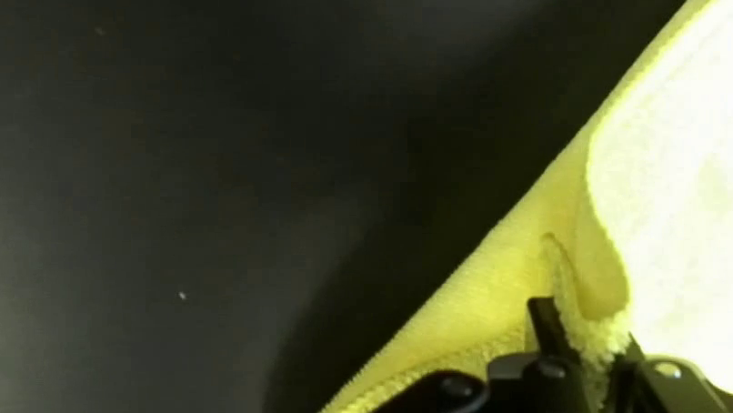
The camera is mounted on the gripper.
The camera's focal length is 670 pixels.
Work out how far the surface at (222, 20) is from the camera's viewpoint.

~0.188m

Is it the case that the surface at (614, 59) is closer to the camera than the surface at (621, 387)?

Nope

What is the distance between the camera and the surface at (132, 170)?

~0.196m

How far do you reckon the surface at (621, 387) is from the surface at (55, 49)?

~0.161m

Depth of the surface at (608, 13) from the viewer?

~0.202m

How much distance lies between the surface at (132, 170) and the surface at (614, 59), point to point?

~0.147m

